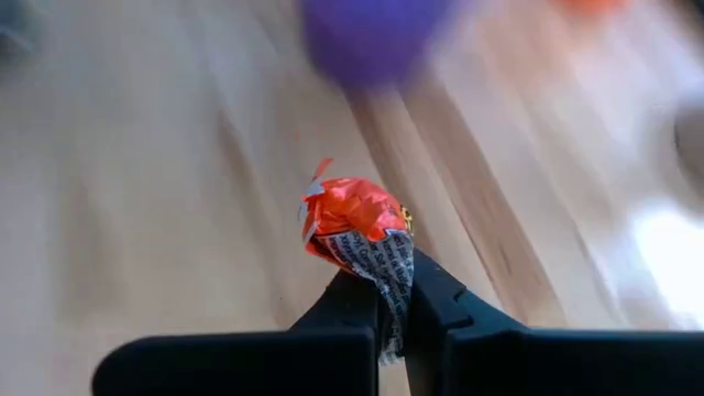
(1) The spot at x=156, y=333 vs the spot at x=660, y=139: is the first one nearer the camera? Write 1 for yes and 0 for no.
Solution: 1
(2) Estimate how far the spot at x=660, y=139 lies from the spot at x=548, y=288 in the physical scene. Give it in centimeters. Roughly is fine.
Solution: 19 centimetres
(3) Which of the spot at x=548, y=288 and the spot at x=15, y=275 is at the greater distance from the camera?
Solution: the spot at x=548, y=288
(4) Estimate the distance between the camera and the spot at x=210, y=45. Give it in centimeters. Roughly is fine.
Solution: 27 centimetres
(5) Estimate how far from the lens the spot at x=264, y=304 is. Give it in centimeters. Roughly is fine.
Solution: 22 centimetres
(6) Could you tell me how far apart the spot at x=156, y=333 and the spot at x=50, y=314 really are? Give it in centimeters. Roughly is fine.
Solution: 6 centimetres
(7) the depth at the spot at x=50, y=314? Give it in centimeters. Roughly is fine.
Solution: 20 centimetres
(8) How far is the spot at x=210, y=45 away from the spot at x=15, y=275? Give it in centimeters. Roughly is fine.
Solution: 19 centimetres
